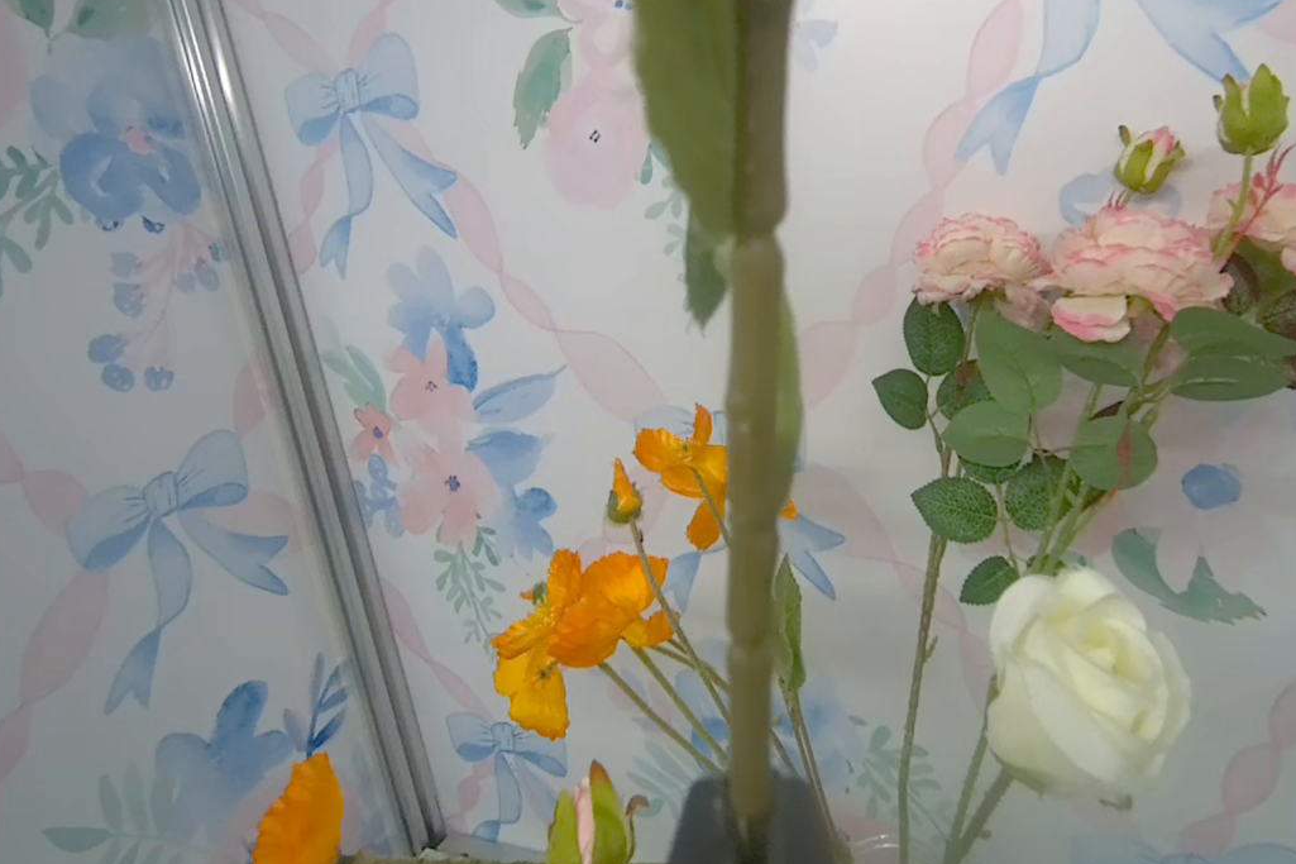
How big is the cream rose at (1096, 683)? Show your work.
Actual size ~ 5.0 cm
Opposite edges: (995, 680), (1188, 686)
Size in pixels = sqrt((1188 - 995)**2 + (686 - 680)**2) = 193 px
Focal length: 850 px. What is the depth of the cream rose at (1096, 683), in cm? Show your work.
Distance = focal length * actual size / size in pixels = 850 * 5.0 / 193 = 22.0 cm
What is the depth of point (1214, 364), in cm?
33.7
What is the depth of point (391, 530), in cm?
79.0
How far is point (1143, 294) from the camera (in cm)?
34.0
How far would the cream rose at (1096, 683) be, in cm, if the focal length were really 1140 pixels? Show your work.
Distance = focal length * actual size / size in pixels = 1140 * 5.0 / 193 = 29.5 cm
